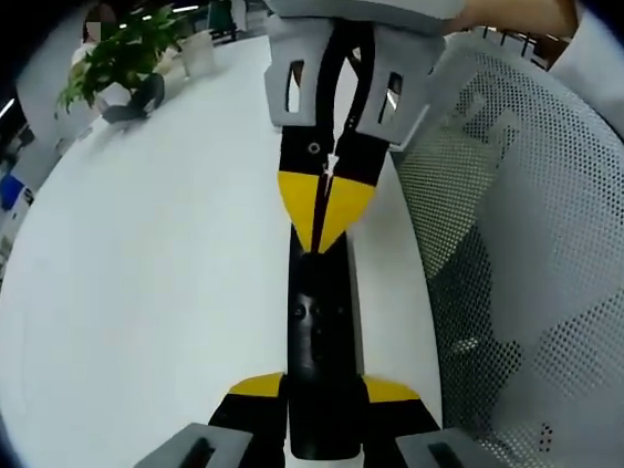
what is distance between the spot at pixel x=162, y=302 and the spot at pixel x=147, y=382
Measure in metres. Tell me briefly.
It comes to 0.071 metres.
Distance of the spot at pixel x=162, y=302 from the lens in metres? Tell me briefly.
Estimated at 0.163 metres.
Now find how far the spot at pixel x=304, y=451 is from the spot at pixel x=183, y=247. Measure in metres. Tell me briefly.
roughly 0.186 metres
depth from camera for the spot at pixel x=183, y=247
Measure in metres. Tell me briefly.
Somewhere near 0.190 metres.
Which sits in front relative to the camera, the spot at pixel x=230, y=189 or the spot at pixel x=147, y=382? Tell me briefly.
I'd say the spot at pixel x=147, y=382.
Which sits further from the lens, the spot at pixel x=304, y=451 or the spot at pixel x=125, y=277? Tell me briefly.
I think the spot at pixel x=125, y=277.
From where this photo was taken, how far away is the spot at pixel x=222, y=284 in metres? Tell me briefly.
It's about 0.169 metres away.
